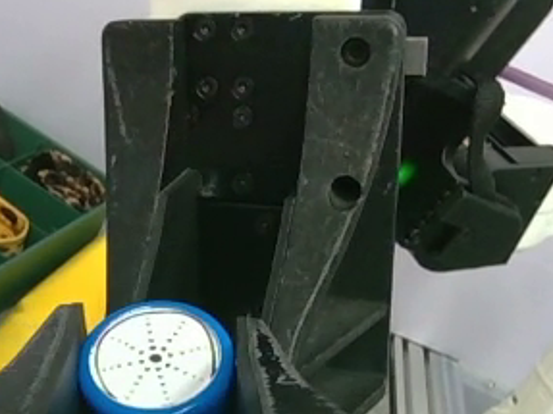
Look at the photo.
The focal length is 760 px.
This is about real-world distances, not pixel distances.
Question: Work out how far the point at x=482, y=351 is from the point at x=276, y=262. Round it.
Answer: 85 cm.

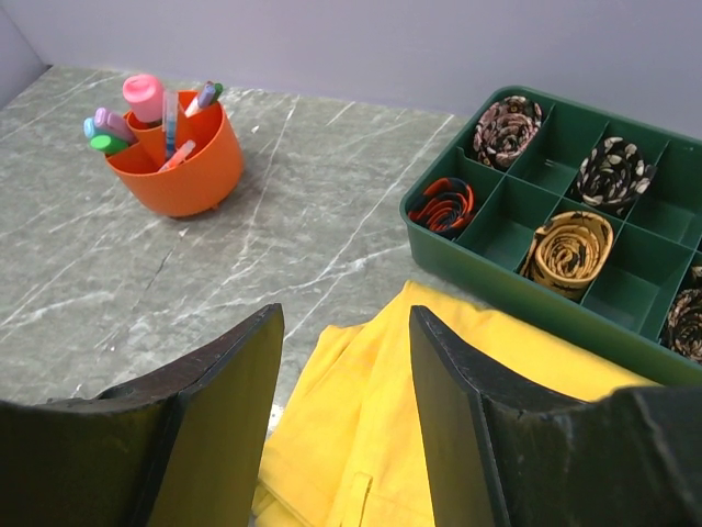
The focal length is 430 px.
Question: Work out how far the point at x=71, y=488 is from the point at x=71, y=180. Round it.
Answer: 72 cm.

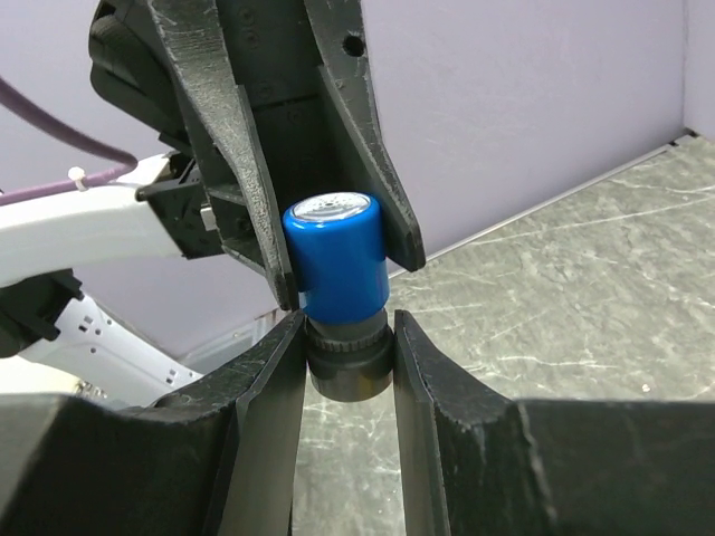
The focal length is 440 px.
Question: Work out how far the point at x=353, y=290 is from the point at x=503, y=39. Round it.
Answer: 59 cm.

